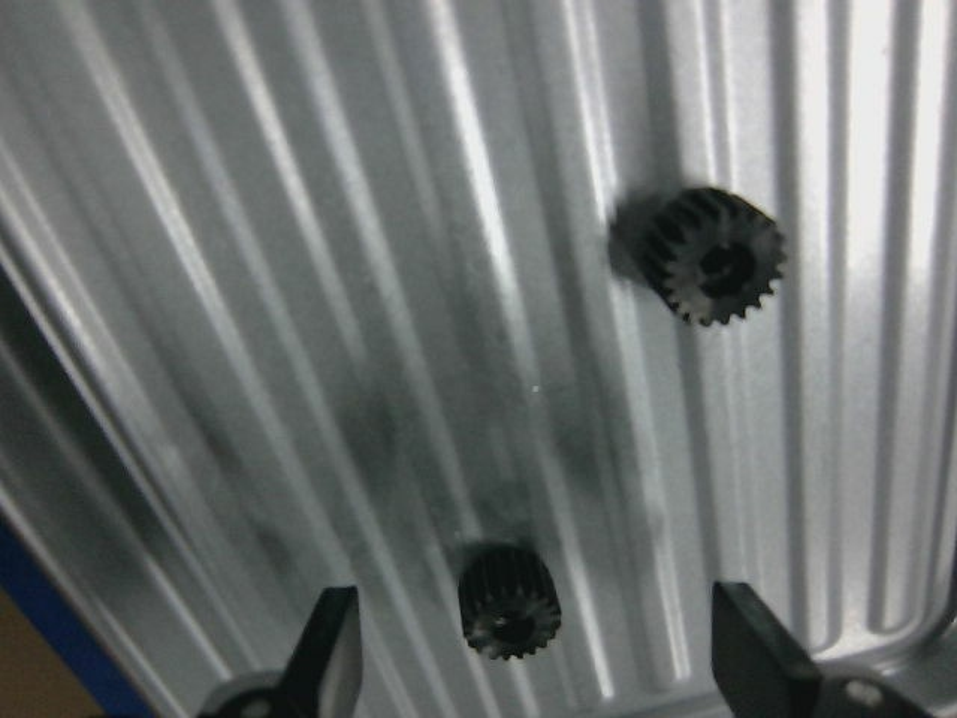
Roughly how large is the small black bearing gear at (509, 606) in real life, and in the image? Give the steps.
Real size ~ 2.3 cm
Edge pixels: (503, 548), (515, 655)
Apparent size = sqrt((515 - 503)**2 + (655 - 548)**2) = 108 px
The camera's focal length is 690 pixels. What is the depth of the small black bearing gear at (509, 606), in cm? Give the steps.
Depth = focal length * real size / apparent size = 690 * 2.3 / 108 = 14.7 cm
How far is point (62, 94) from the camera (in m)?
0.101
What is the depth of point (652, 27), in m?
0.106
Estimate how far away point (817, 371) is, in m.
0.140
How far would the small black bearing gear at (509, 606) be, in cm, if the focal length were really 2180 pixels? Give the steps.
Depth = focal length * real size / apparent size = 2180 * 2.3 / 108 = 46.4 cm
